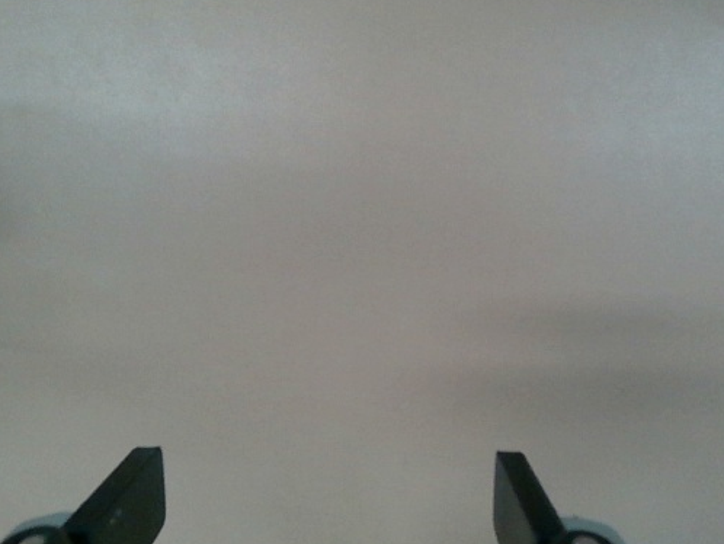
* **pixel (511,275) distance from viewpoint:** 23.0 inches
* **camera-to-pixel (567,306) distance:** 23.2 inches
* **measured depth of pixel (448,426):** 24.2 inches
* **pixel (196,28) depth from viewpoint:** 21.5 inches
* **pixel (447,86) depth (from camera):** 21.7 inches
